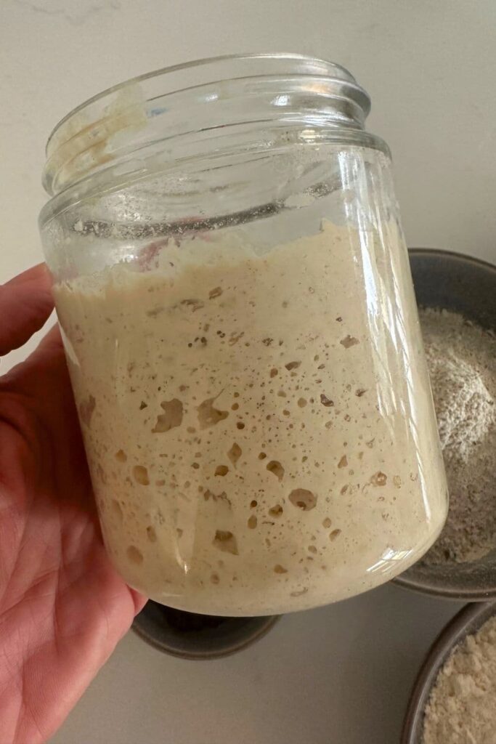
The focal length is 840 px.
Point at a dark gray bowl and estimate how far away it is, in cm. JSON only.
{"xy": [197, 631], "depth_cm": 32.4}
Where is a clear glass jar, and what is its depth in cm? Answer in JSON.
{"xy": [241, 336], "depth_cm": 19.1}
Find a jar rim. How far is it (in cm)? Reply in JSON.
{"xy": [179, 79], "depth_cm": 20.3}
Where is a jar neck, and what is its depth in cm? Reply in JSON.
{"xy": [204, 114], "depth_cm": 20.0}
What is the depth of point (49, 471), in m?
0.270
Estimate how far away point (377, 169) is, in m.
0.216
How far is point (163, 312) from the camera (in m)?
0.193
